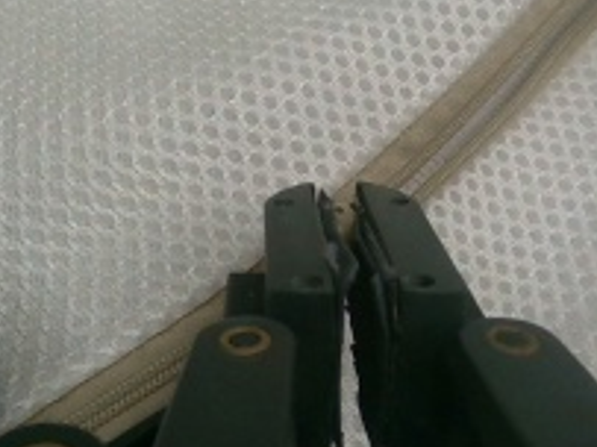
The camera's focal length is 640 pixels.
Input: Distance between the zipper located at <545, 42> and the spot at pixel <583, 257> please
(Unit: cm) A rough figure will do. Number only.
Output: 5
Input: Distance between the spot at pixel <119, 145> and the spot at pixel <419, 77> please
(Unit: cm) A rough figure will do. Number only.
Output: 6
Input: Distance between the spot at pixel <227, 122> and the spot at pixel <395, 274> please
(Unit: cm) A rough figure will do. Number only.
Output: 7
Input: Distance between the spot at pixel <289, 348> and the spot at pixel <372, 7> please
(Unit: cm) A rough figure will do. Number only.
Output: 10
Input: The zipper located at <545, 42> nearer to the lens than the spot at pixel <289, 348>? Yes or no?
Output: no
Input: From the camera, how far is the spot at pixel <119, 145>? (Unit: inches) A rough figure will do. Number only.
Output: 5
